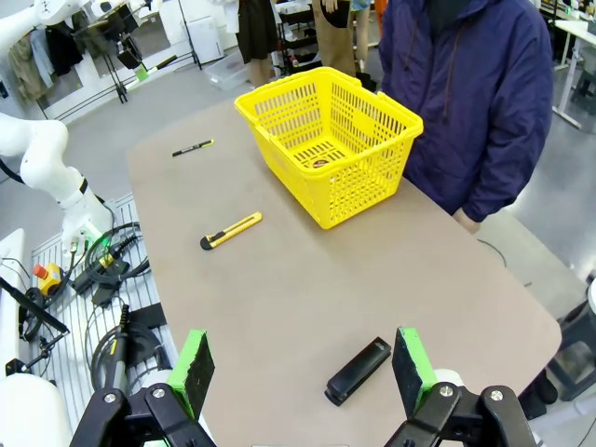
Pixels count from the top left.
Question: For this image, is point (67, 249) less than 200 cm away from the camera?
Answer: yep

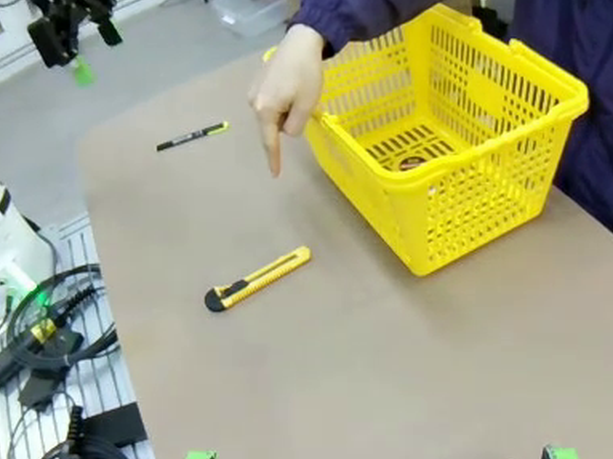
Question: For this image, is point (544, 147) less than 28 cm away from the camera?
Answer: nope

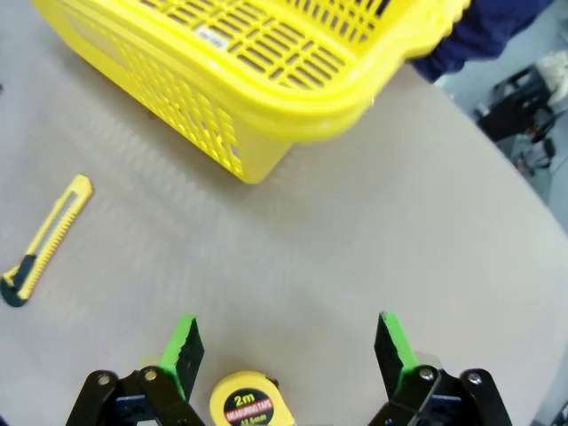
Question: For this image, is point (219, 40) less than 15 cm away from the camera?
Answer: nope

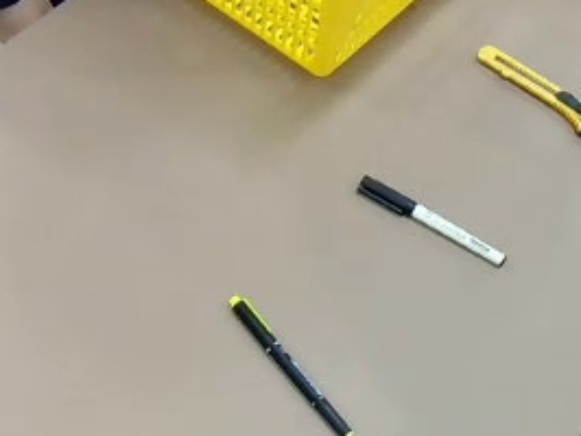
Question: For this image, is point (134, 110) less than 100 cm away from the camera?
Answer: yep

